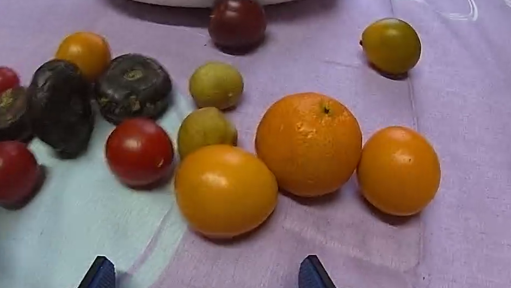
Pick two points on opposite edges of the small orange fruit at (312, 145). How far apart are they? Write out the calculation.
Physical span ≈ 4.3 cm
Edge pixels: (280, 99), (341, 185)
Span in the image = √((341 - 280)² + (185 - 99)²) = 105 px
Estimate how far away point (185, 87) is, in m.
0.190
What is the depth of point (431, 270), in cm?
11.6
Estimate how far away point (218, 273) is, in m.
0.125
